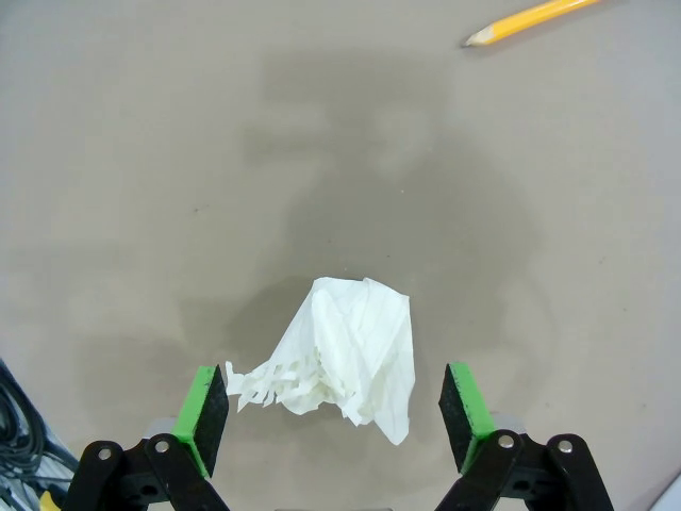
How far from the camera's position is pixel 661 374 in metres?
0.187

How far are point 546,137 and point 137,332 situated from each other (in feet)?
0.726

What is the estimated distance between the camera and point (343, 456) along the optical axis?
203mm

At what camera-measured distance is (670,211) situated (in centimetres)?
15.6

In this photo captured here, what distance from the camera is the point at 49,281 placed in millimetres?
176

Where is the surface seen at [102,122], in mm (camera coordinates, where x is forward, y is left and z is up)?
(151, 114, 69)

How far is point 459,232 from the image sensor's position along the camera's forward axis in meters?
0.164

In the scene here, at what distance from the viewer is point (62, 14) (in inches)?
5.19

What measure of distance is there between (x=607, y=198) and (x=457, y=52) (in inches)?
3.94

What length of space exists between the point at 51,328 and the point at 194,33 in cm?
18.3

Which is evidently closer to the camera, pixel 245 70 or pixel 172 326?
pixel 245 70

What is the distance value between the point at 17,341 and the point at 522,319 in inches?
12.08

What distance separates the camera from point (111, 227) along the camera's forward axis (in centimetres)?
16.6

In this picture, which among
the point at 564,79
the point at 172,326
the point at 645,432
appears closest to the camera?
the point at 564,79

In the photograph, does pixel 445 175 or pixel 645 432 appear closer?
pixel 445 175

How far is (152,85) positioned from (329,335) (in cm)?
13.3

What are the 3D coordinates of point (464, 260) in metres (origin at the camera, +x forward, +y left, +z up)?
(0.167, -0.055, 0.003)

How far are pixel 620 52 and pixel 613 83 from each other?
0.064 feet

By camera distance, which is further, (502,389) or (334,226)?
(502,389)

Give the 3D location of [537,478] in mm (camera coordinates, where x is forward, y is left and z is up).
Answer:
(82, -52, -56)

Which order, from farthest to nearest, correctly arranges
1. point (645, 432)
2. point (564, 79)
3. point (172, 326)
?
point (645, 432)
point (172, 326)
point (564, 79)

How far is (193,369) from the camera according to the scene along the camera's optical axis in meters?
0.188

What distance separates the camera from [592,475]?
0.232 feet
